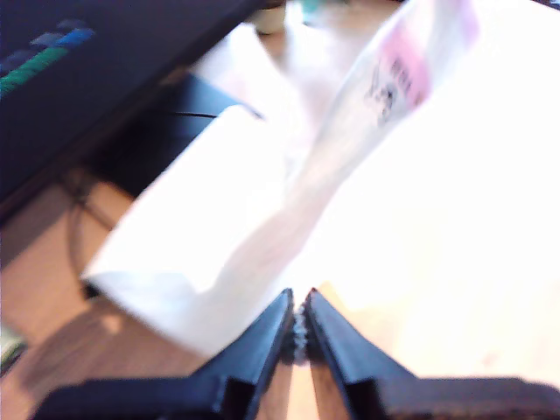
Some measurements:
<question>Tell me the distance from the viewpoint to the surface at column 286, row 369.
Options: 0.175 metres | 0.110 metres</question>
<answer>0.110 metres</answer>
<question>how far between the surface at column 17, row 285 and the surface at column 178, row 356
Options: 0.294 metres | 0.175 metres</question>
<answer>0.175 metres</answer>
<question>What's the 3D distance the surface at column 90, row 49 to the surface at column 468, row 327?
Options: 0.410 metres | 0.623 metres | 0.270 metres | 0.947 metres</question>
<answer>0.410 metres</answer>
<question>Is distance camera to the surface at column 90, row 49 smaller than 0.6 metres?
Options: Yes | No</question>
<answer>Yes</answer>
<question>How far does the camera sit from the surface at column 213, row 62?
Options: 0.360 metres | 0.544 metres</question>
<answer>0.544 metres</answer>
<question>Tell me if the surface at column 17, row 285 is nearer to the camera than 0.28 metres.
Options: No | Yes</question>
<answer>No</answer>
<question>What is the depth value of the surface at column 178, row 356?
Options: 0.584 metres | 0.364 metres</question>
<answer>0.364 metres</answer>
